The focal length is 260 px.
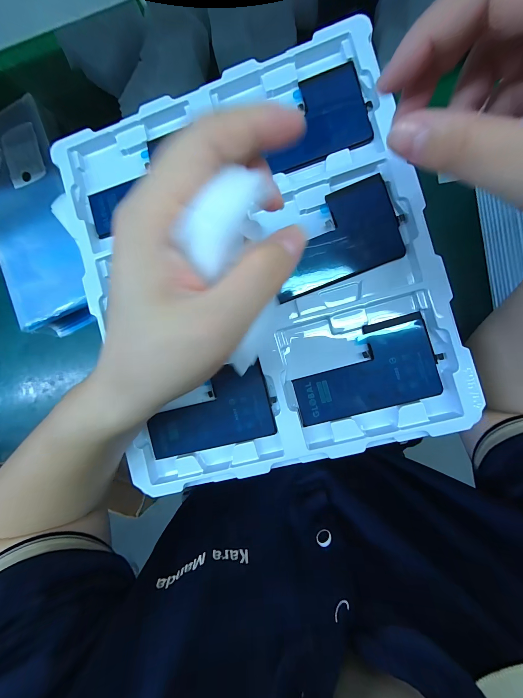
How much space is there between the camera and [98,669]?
14.4cm

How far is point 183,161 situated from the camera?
0.297 ft

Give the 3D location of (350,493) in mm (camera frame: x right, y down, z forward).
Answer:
(77, 124, 224)

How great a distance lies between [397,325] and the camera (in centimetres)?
20.6

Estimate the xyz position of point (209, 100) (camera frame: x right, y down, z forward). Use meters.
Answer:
(-0.043, -0.207, 0.216)

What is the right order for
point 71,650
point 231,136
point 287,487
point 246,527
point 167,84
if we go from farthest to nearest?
point 167,84 > point 287,487 > point 246,527 > point 71,650 > point 231,136

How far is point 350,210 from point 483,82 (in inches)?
3.55

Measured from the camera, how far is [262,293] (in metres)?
0.103

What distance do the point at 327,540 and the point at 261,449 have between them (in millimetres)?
79

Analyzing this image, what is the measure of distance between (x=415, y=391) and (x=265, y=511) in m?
0.162

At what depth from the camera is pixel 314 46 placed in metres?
0.203

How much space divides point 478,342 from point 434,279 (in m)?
0.088

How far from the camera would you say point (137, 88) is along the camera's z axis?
0.328 m

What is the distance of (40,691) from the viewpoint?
130 mm

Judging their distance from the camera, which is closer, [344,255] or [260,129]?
[260,129]

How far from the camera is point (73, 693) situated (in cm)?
13.3

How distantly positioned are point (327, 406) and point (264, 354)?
6.6 cm

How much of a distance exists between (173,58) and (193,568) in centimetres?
52.1

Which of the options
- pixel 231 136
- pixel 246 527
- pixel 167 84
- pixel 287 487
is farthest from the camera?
pixel 167 84

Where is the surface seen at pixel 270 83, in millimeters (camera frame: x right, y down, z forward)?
(8, -218, 212)

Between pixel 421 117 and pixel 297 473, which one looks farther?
pixel 297 473

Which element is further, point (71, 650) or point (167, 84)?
point (167, 84)

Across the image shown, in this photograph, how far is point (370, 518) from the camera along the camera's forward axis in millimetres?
198
